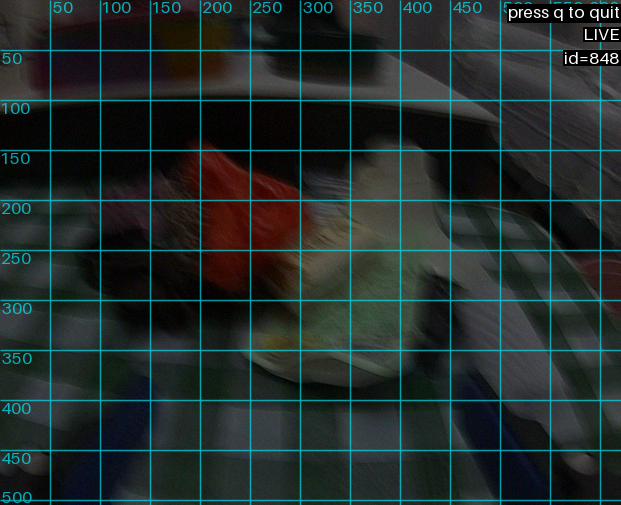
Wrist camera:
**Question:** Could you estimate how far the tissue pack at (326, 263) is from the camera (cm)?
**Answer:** Approximately 24.7 cm.

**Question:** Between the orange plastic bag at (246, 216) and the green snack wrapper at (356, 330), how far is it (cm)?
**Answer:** Approximately 9.1 cm.

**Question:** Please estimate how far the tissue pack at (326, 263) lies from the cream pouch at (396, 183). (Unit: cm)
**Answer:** Approximately 12.7 cm.

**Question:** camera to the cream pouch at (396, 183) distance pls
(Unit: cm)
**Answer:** Approximately 33.7 cm.

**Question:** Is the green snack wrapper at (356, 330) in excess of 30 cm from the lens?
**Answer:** No.

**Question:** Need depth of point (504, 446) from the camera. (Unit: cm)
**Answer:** Approximately 7.9 cm.

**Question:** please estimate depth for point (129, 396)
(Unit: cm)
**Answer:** Approximately 9.3 cm.

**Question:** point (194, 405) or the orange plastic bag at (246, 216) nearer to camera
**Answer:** Point (194, 405).

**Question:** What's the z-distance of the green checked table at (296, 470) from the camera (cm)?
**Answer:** Approximately 17.3 cm.

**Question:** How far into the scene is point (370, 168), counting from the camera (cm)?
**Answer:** Approximately 33.2 cm.

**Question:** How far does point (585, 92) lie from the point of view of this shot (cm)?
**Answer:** Approximately 98.8 cm.

